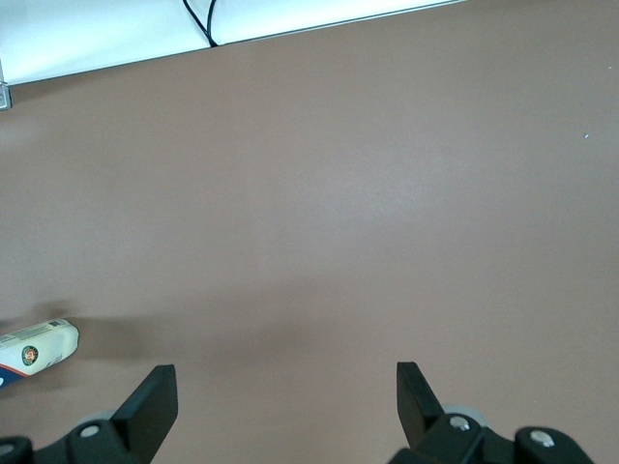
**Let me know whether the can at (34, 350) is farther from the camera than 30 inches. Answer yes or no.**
no

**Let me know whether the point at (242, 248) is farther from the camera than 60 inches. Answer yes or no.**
no

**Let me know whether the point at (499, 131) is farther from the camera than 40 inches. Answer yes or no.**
no

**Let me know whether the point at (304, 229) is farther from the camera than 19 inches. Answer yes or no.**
yes

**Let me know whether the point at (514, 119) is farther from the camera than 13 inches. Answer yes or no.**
yes

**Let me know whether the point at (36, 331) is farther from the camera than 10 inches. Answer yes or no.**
yes

